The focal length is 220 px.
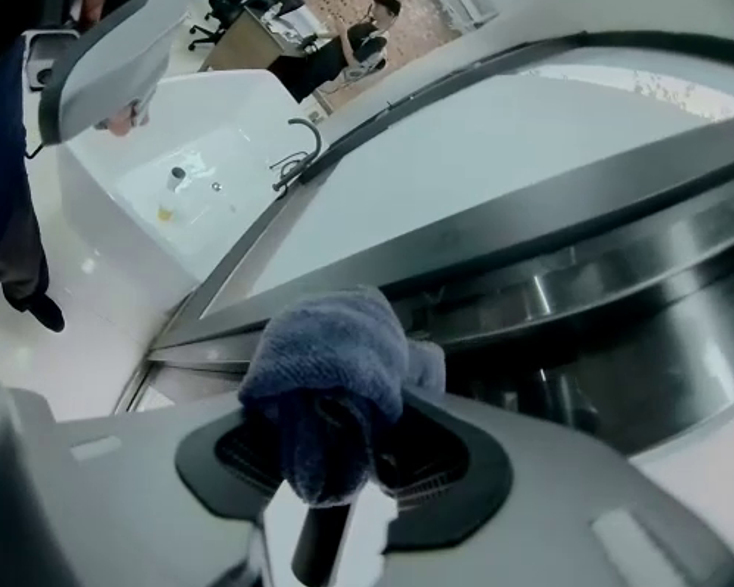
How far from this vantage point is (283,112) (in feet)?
3.729

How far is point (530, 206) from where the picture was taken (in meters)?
0.131

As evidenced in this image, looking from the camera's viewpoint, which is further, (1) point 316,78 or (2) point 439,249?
(1) point 316,78

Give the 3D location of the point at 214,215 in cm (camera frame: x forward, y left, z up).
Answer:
(93.8, 78.3, 39.4)

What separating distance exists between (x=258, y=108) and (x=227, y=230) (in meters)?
1.156

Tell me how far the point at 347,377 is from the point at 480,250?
115 mm

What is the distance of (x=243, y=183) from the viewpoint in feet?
3.701

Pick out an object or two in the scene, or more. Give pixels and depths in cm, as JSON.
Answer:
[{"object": "blue cloth", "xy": [322, 371], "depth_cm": 7.6}]

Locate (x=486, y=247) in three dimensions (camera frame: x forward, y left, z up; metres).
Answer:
(0.135, -0.078, 0.028)

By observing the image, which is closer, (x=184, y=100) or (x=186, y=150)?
(x=184, y=100)

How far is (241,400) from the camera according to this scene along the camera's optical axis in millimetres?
74

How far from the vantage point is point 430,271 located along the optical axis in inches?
5.94

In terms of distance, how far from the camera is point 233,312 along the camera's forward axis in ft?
1.029

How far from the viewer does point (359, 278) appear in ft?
0.620

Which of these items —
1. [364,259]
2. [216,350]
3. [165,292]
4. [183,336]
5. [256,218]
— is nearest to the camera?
[364,259]

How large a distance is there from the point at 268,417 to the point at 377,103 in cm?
255.3

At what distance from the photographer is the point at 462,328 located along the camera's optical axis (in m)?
0.129

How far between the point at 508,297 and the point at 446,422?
0.086 m
